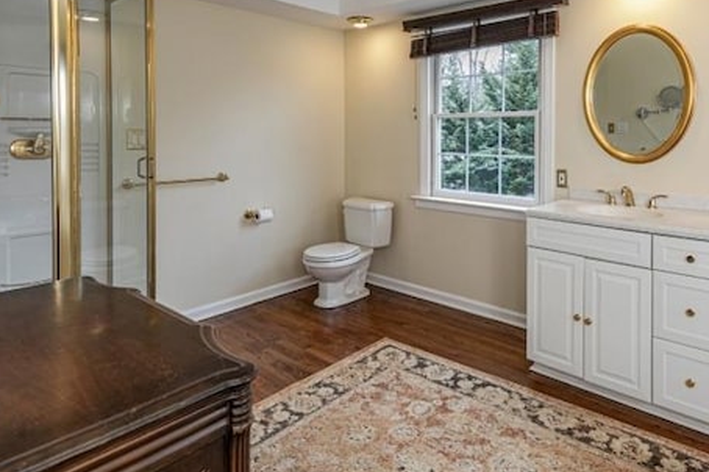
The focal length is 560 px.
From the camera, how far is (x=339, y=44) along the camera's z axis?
4653mm

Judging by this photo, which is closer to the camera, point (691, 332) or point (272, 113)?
point (691, 332)

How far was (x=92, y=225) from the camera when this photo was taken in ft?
9.33

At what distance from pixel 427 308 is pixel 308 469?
210 cm

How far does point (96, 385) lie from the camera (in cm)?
88

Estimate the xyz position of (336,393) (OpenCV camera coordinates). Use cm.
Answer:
(-8, 77, 278)

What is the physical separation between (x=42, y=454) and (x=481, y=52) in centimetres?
368

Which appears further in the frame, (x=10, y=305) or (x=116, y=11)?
(x=116, y=11)

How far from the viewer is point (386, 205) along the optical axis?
4.37 m

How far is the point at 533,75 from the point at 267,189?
2.10 meters

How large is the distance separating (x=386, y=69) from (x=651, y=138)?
214cm

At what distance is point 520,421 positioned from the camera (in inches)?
95.8

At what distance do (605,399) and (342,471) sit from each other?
1354mm

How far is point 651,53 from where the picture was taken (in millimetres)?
2862

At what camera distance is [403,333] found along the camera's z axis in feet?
11.8

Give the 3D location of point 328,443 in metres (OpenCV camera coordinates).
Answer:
(-0.10, 0.86, 2.33)

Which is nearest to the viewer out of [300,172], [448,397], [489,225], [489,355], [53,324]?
[53,324]

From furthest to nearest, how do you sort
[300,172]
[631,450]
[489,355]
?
[300,172]
[489,355]
[631,450]

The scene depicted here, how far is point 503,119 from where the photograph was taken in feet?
12.2

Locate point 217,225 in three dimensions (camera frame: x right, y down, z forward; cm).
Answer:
(-95, -7, 406)

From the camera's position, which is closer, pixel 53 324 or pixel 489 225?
pixel 53 324

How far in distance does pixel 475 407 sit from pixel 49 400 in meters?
2.09

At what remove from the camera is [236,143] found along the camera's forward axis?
161 inches
